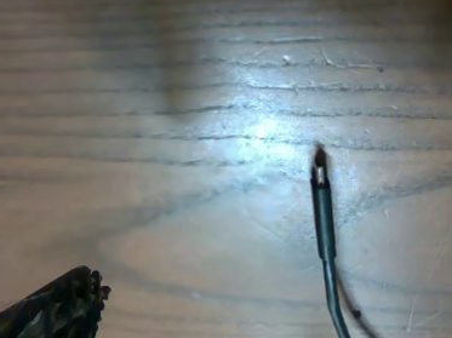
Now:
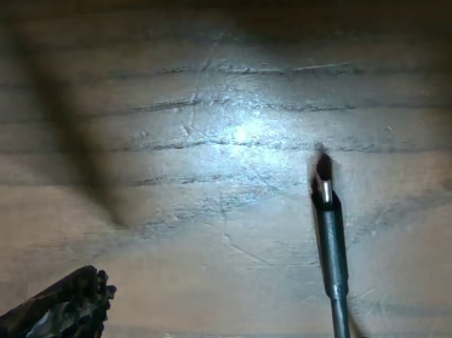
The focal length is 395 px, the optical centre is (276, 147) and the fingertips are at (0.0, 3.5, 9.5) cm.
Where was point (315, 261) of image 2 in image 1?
[313, 236]
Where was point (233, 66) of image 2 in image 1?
[257, 82]
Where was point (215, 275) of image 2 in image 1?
[236, 242]
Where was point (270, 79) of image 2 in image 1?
[282, 92]
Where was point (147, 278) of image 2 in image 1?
[185, 241]
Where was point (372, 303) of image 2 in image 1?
[361, 277]
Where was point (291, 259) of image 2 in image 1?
[295, 233]
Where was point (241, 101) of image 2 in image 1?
[262, 107]
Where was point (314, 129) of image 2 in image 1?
[313, 129]
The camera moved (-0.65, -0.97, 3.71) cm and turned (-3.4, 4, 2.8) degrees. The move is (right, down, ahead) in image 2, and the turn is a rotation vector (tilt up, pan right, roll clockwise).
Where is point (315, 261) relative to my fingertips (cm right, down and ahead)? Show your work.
In image 1: (313, 236)
Lens distortion: small
Without the rotation = (313, 236) rotated by (3.4, -4, -2.8) degrees = (289, 210)
Parallax in y = 210 - 261 = -51 px
Pixels from centre = 210 - 147 = 63 px
Depth = (focal length * move down - pixels from centre * move ahead) / parallax = (395 * (-0.97) - 63 * 3.71) / (-51) = (-383.15 - 233.73) / (-51) = -616.88 / (-51) = 12.1 cm
Right of the camera = (x - centre x) * depth / focal length = (315 - 276) * 12.1 / 395 = 1.2 cm
Down from the camera = (y - centre y) * depth / focal length = (261 - 147) * 12.1 / 395 = 3.5 cm
Offset = (right, down, depth) - fingertips = (1.2, 3.5, 12.1) - (0.0, 3.5, 9.5) = (1.2, 0.0, 2.6) cm
Is that point where the fingertips would close? no
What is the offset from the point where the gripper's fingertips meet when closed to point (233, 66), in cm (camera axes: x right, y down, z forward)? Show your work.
In image 1: (257, 82)
Lens distortion: small
Without the rotation = (257, 82) rotated by (3.4, -4, -2.8) degrees = (225, 59)
Parallax in x = 225 - 233 = -8 px, too small to triangulate
Depth by eye ~ 8.4 cm
Right of the camera = (x - centre x) * depth / focal length = (233 - 276) * 8.4 / 395 = -0.9 cm
Down from the camera = (y - centre y) * depth / focal length = (66 - 147) * 8.4 / 395 = -1.7 cm
Offset = (right, down, depth) - fingertips = (-0.9, -1.7, 8.4) - (0.0, 3.5, 9.5) = (-0.9, -5.2, -1.1) cm
Is that point where the fingertips would close? no
